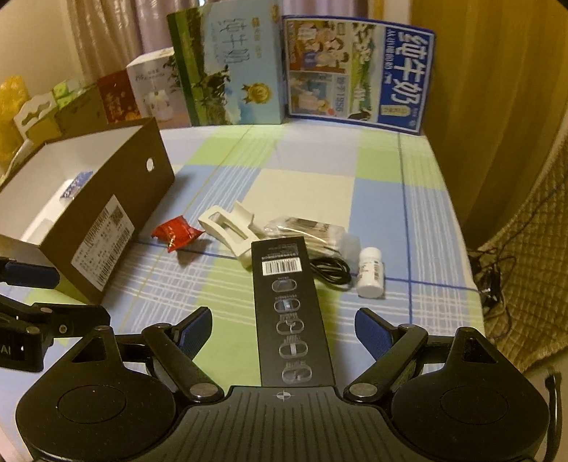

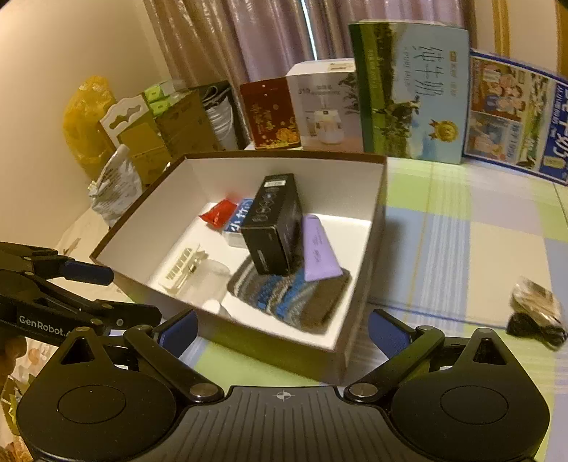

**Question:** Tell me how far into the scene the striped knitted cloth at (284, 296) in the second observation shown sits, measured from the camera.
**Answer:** approx. 315 mm

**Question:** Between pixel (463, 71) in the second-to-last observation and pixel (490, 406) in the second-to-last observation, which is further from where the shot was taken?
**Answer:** pixel (463, 71) in the second-to-last observation

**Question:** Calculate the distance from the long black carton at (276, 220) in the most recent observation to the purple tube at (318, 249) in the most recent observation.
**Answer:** approx. 77 mm

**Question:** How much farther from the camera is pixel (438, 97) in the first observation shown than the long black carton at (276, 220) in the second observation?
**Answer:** 201 mm

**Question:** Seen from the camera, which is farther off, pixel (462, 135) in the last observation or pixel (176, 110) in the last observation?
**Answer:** pixel (176, 110) in the last observation

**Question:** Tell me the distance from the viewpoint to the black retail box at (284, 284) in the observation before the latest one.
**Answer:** approx. 187 mm

